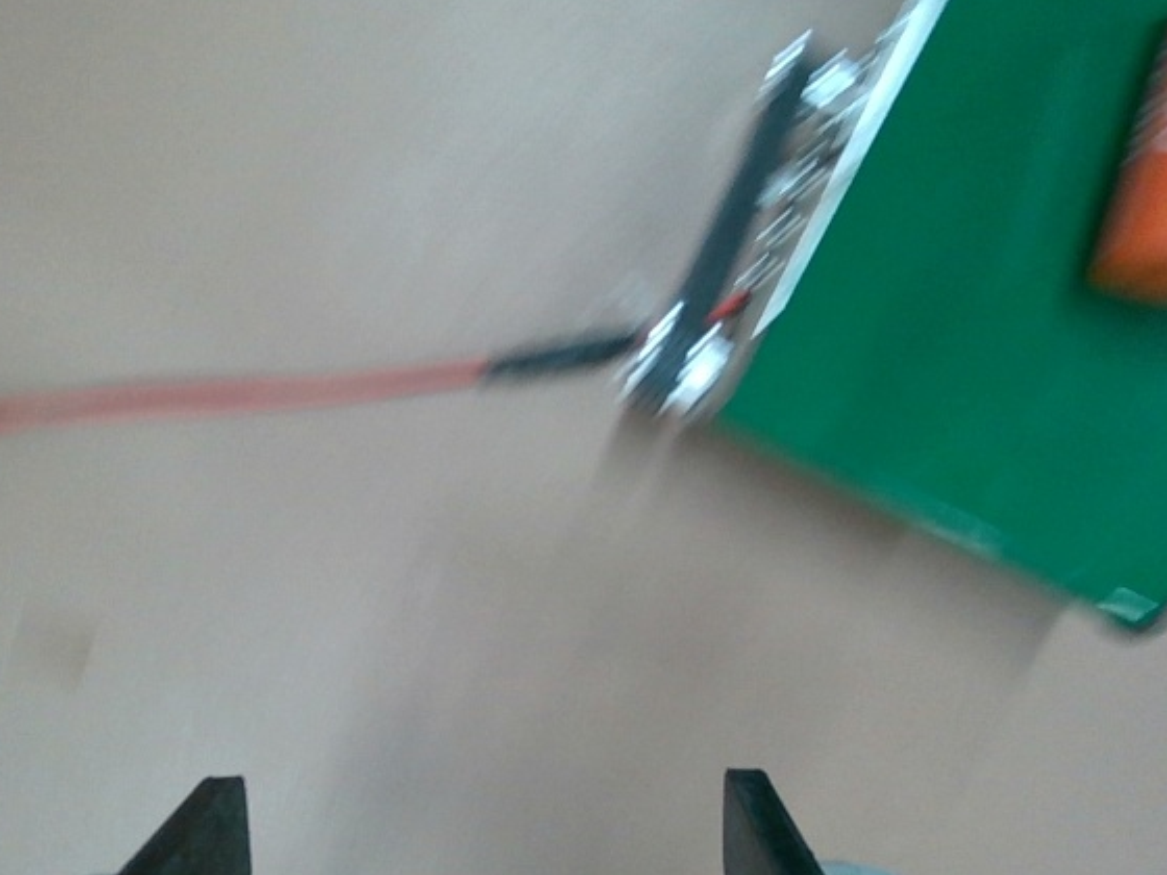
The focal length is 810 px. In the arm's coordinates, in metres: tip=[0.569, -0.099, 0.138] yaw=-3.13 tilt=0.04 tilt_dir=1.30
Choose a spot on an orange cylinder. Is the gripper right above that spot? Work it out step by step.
Orange cylinder: pixel (1149, 253)
Spot straight below the gripper: (520, 598)
Offset right in the picture: about 0.176 m
Offset up in the picture: about 0.113 m
Picture right, in the arm's axes = (cos(yaw), sin(yaw)) = (cos(-3.13), sin(-3.13)) = (-1.000, -0.012)
Picture up, in the arm's axes = (-sin(yaw), cos(yaw)) = (0.012, -1.000)
Move = offset right * picture right + offset up * picture up = 0.176 * (-1.000, -0.012) + 0.113 * (0.012, -1.000) = (-0.175, -0.115) m
New position = tip + move = (0.569, -0.099) + (-0.175, -0.115) = (0.394, -0.214) m
Distance to move = sqrt((-0.175)^2 + (-0.115)^2) = 0.209 m
Lined up (within 0.02 m)? 0.209 >= 0.02, so no
